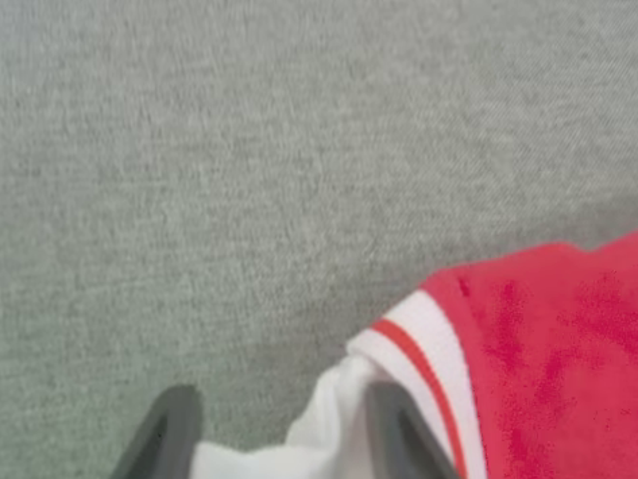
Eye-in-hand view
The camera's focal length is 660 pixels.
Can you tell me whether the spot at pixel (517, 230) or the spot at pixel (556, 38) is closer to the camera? It's the spot at pixel (517, 230).
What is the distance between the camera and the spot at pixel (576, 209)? Looks like 18.7 centimeters.
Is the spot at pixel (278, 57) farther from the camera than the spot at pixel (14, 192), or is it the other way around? Probably the spot at pixel (278, 57).
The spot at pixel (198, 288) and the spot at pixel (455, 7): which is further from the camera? The spot at pixel (455, 7) is deeper.
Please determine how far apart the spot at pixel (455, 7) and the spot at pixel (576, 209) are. It comes to 8.1 centimeters.
